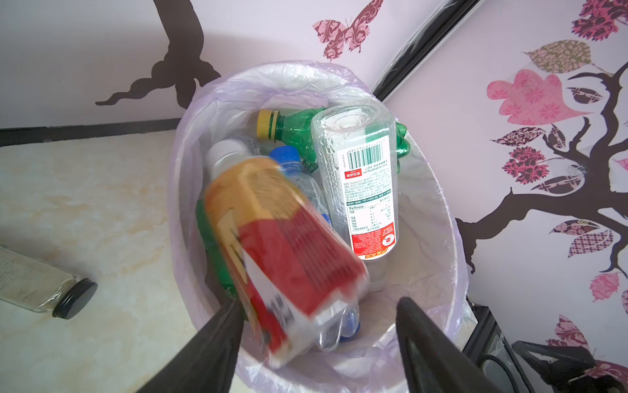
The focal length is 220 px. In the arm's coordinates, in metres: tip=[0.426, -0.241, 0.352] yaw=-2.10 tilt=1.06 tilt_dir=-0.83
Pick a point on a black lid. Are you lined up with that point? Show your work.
Black lid: pixel (77, 296)
Going straight down, the gripper lands at: (221, 319)
Offset right in the image ≈ -0.172 m
Offset up in the image ≈ 0.022 m
Image right, in the arm's axes = (cos(yaw), sin(yaw)) = (cos(-2.10), sin(-2.10)) = (-0.505, -0.863)
Image up, in the arm's axes = (-sin(yaw), cos(yaw)) = (0.863, -0.505)
Move = offset right * image right + offset up * image up = -0.172 * (-0.505, -0.863) + 0.022 * (0.863, -0.505) = (0.106, 0.137) m
New position = tip + move = (0.426, -0.241) + (0.106, 0.137) = (0.532, -0.104) m
Distance to move = sqrt(0.106^2 + 0.137^2) = 0.173 m
Lined up (within 0.02 m)? 0.173 >= 0.02, so no
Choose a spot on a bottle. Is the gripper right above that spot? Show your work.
Bottle: pixel (354, 134)
Going straight down, the gripper lands at: (221, 319)
Offset right in the image ≈ 0.044 m
Offset up in the image ≈ 0.127 m
Image right, in the arm's axes = (cos(yaw), sin(yaw)) = (cos(-2.10), sin(-2.10)) = (-0.505, -0.863)
Image up, in the arm's axes = (-sin(yaw), cos(yaw)) = (0.863, -0.505)
Move = offset right * image right + offset up * image up = 0.044 * (-0.505, -0.863) + 0.127 * (0.863, -0.505) = (0.087, -0.102) m
New position = tip + move = (0.426, -0.241) + (0.087, -0.102) = (0.513, -0.343) m
Distance to move = sqrt(0.087^2 + (-0.102)^2) = 0.134 m
Lined up (within 0.02 m)? 0.134 >= 0.02, so no
